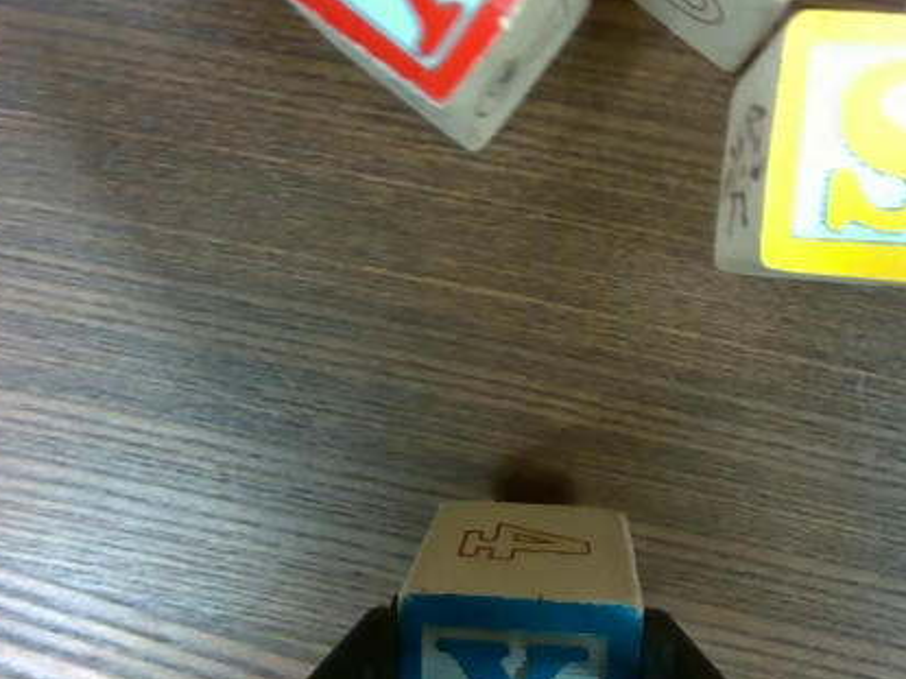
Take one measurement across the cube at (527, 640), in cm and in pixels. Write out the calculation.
Actual size ≈ 2.8 cm
Edges: (402, 640), (640, 640)
Size in pixels = 640 - 402 = 238 px
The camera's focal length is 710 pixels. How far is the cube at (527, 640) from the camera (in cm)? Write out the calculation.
Depth = focal length * actual size / size in pixels = 710 * 2.8 / 238 = 8.4 cm
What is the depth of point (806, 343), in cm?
11.5
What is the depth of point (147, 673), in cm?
13.5
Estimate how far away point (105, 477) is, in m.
0.130
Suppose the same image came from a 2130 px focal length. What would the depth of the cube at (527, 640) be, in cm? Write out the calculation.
Depth = focal length * actual size / size in pixels = 2130 * 2.8 / 238 = 25.1 cm
